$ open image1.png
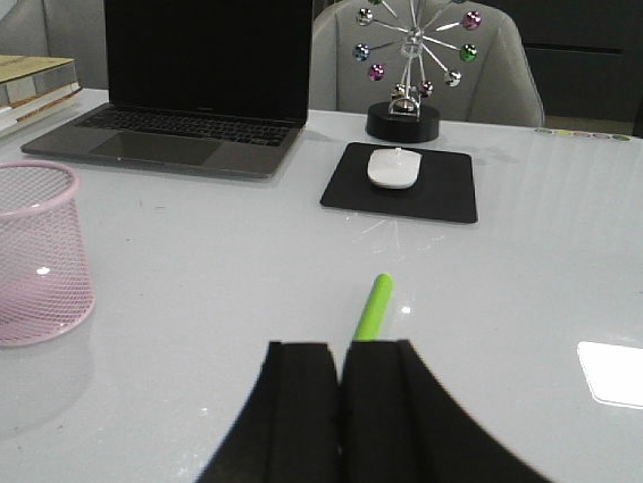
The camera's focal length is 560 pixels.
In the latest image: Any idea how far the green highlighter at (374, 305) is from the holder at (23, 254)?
23.4 centimeters.

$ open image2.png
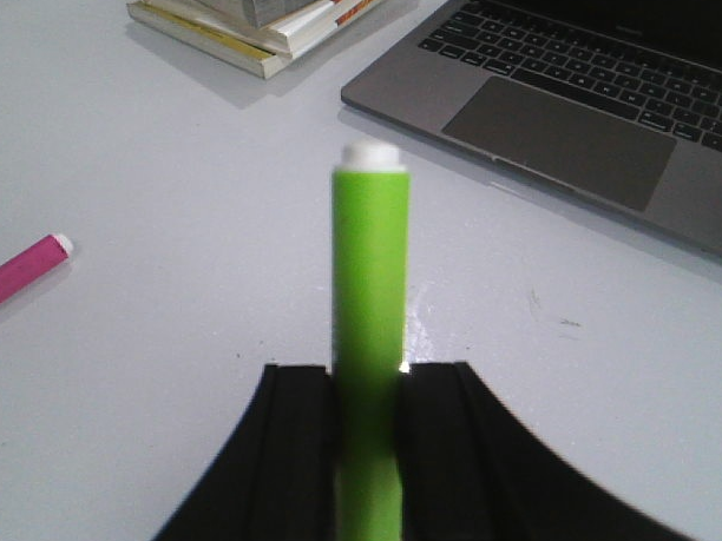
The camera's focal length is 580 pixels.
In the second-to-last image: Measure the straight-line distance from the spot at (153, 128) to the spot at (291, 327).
44.8 centimeters.

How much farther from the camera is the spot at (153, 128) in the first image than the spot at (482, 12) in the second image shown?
24.5 centimeters.

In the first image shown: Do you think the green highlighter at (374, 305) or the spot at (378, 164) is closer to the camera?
The green highlighter at (374, 305).

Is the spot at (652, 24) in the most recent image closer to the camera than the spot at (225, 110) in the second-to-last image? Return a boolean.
True

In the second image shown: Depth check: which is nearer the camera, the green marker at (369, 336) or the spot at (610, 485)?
The green marker at (369, 336).

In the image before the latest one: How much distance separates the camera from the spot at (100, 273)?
45.9 centimeters.

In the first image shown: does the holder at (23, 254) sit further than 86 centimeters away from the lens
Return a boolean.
False

